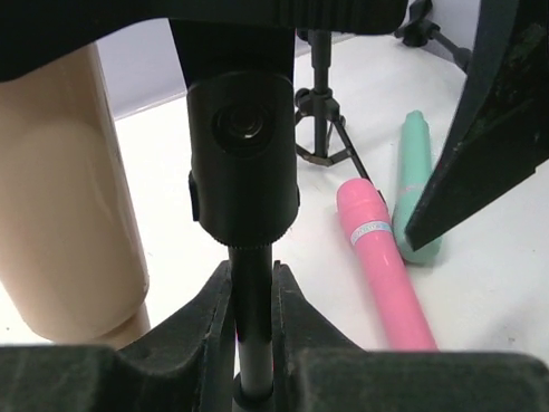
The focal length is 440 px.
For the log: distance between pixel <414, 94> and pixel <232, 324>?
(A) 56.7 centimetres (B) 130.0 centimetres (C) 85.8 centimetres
(A) 56.7 centimetres
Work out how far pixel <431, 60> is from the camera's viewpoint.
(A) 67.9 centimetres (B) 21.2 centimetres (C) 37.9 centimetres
(A) 67.9 centimetres
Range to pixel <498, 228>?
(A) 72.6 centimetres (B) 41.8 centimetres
(B) 41.8 centimetres
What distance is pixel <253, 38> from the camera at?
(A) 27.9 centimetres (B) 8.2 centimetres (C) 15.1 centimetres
(B) 8.2 centimetres
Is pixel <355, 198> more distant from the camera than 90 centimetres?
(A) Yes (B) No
(B) No
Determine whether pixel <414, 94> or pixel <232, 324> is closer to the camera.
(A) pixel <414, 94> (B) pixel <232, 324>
(B) pixel <232, 324>
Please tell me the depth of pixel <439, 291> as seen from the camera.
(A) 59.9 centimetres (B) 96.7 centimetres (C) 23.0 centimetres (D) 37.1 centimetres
(D) 37.1 centimetres
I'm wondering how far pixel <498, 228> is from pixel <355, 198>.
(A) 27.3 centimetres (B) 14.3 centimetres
(B) 14.3 centimetres
